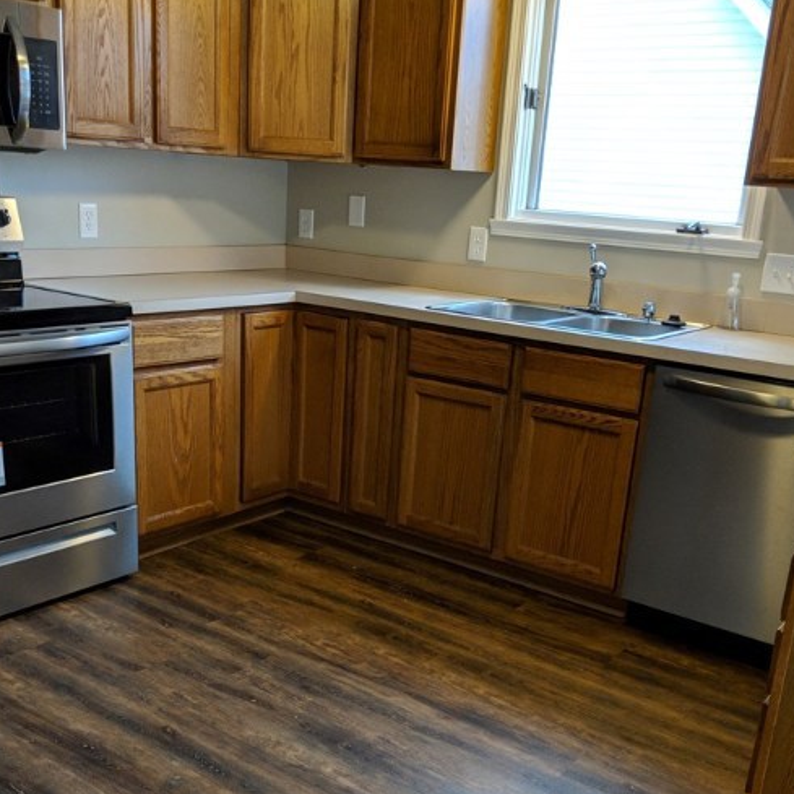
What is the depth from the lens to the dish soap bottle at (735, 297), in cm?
327.3
